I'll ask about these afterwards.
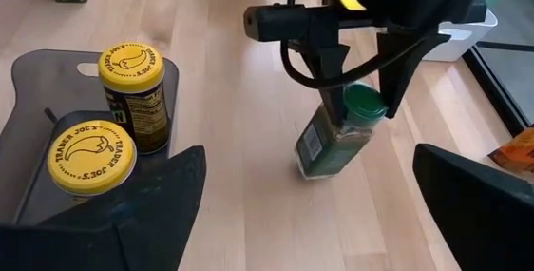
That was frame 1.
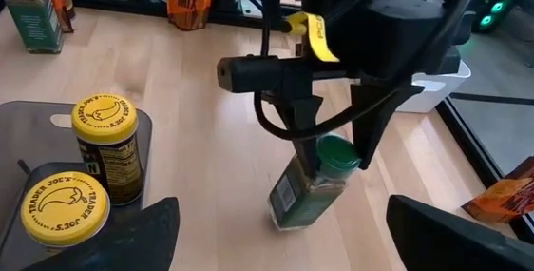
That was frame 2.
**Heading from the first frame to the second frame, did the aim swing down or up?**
up

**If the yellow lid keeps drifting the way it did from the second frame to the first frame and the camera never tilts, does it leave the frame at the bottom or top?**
top

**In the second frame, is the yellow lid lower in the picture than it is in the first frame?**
yes

